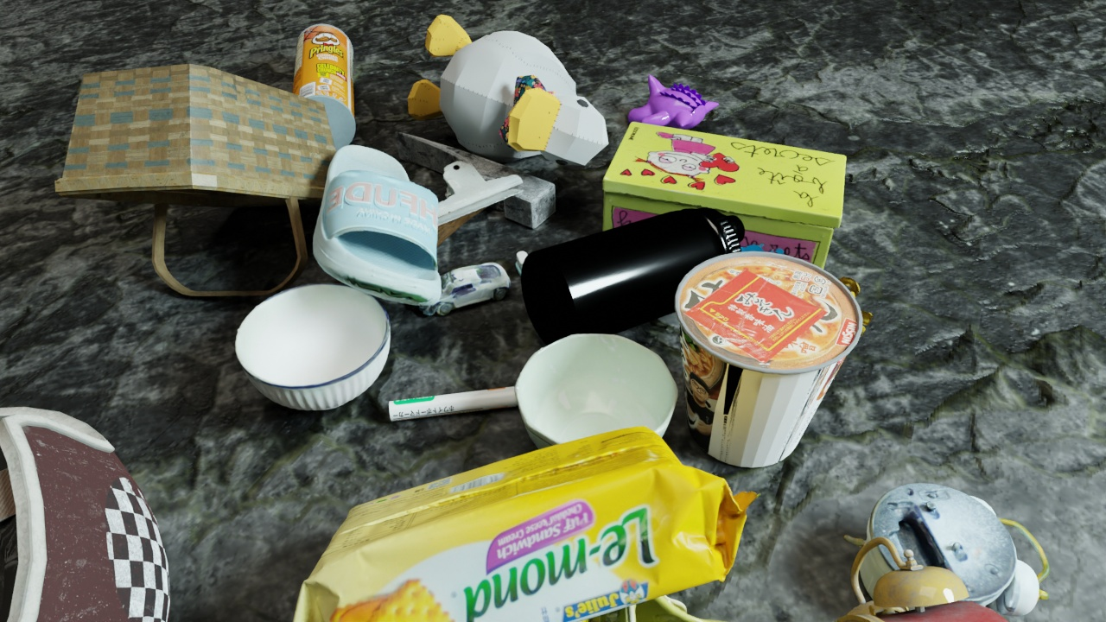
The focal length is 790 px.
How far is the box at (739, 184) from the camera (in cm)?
78.3
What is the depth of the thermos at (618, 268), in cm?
68.6
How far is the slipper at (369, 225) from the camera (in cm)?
70.2
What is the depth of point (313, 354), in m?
0.61
